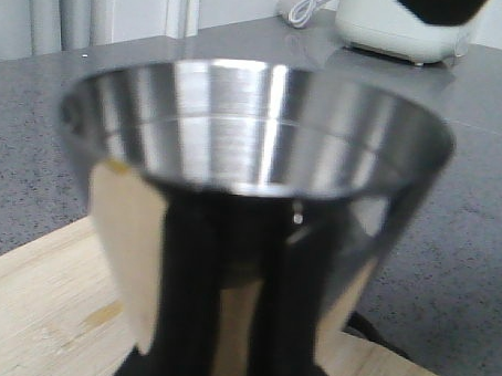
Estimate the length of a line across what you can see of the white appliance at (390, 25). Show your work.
Physical size: about 22.1 cm
Edge pixels: (338, 4), (463, 54)
Size in the image = sqrt((463 - 338)^2 + (54 - 4)^2) = 135 px
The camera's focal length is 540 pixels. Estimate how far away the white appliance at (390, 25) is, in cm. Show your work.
Distance = focal length * physical size / size in the image = 540 * 22.1 / 135 = 88.4 cm
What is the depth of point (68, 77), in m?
0.597
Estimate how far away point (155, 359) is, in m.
0.068
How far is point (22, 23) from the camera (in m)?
0.625
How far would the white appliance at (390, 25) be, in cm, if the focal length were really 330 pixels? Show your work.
Distance = focal length * physical size / size in the image = 330 * 22.1 / 135 = 54.0 cm
